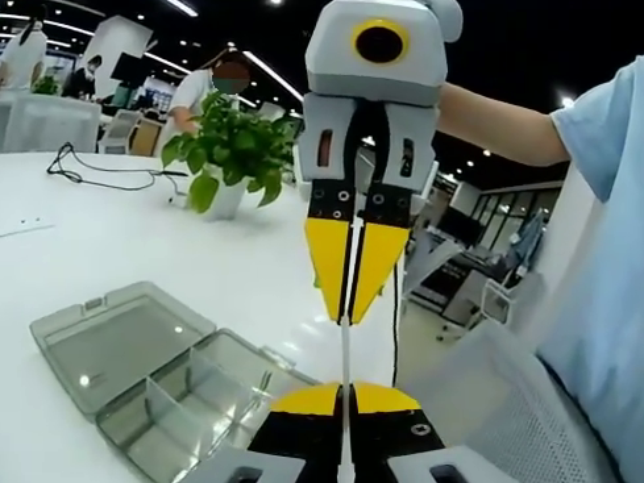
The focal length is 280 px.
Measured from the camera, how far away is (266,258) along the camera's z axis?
57.6cm

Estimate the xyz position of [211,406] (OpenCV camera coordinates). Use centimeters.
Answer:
(-10.1, 14.2, 19.9)

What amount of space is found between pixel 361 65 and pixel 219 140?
0.549 metres

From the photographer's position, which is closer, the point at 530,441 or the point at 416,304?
the point at 530,441

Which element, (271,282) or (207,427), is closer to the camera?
(207,427)

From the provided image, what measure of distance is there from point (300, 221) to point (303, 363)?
0.750 m

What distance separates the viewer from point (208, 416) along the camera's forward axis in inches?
7.37

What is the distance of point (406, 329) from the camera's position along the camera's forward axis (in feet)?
7.631

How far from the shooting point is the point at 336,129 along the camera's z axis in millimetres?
147

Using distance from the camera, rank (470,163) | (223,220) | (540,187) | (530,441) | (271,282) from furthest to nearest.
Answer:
(470,163) → (540,187) → (223,220) → (271,282) → (530,441)

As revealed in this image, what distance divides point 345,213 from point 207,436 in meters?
0.201

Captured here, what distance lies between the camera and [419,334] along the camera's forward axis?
2.334 meters

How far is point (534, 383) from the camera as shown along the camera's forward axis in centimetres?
17.6

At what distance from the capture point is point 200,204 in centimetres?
59.7

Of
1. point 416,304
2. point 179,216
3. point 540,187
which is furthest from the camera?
point 540,187

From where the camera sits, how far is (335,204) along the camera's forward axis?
0.132 metres

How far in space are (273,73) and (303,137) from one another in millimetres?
5797

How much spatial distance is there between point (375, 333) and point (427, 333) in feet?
7.507

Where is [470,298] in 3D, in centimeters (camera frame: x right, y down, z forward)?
(158.5, 59.1, 262.1)

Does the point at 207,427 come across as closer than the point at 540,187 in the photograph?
Yes

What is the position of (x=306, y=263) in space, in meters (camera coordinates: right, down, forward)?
(-0.037, 0.051, 0.639)

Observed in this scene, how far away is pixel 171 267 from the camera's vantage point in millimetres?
382

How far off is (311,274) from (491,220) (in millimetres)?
5491
